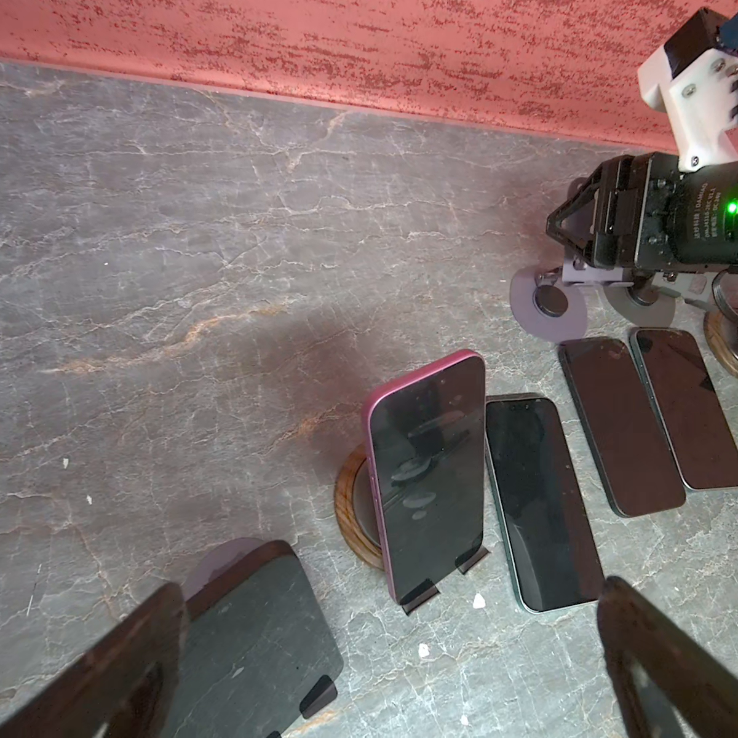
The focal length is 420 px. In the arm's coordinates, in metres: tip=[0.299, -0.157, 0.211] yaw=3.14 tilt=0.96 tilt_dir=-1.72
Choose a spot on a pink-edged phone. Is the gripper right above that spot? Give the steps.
Pink-edged phone: pixel (425, 478)
Where the gripper would land: (325, 601)
Gap right in the image ~ 0.043 m
Gap up in the image ~ 0.054 m
Image right, in the arm's axes = (cos(yaw), sin(yaw)) = (cos(3.14), sin(3.14)) = (-1.000, 0.002)
Image up, in the arm's axes = (-sin(yaw), cos(yaw)) = (-0.002, -1.000)
Move = gap right * image right + gap up * image up = 0.043 * (-1.000, 0.002) + 0.054 * (-0.002, -1.000) = (-0.043, -0.054) m
Goal = tip + move = (0.299, -0.157) + (-0.043, -0.054) = (0.256, -0.211) m
Length of the move = sqrt((-0.043)**2 + (-0.054)**2) = 0.069 m
Lined up (within 0.02 m)? 0.069 >= 0.02, so no
